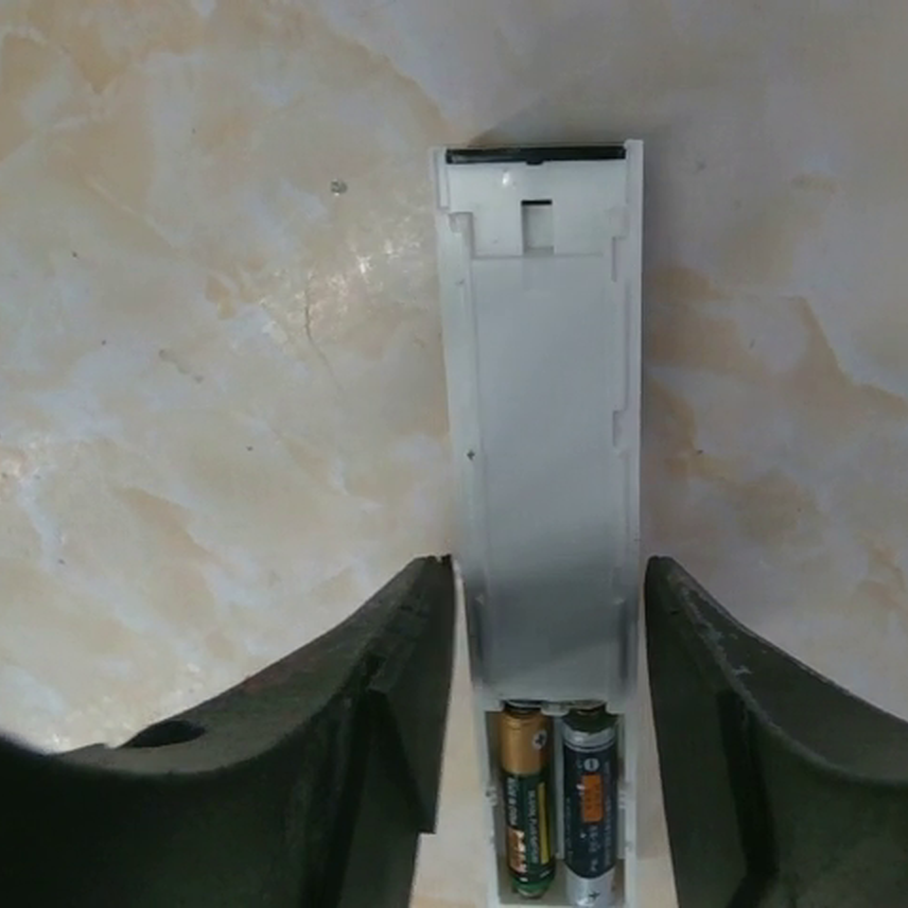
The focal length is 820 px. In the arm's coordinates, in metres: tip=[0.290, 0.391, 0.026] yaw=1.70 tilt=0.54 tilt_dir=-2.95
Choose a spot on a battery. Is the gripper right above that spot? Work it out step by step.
Battery: at (591, 723)
Spot straight below the gripper: (544, 572)
Offset right in the image ≈ 0.009 m
Offset up in the image ≈ -0.022 m
Image right, in the arm's axes = (cos(yaw), sin(yaw)) = (cos(1.70), sin(1.70)) = (-0.129, 0.992)
Image up, in the arm's axes = (-sin(yaw), cos(yaw)) = (-0.992, -0.129)
Move = offset right × image right + offset up × image up = 0.009 × (-0.129, 0.992) + (-0.022) × (-0.992, -0.129) = (0.021, 0.012) m
Target = tip + move = (0.290, 0.391) + (0.021, 0.012) = (0.311, 0.403) m
Length of the move = √(0.021² + 0.012²) = 0.024 m
Lined up (within 0.02 m)? 0.024 ≥ 0.02, so no
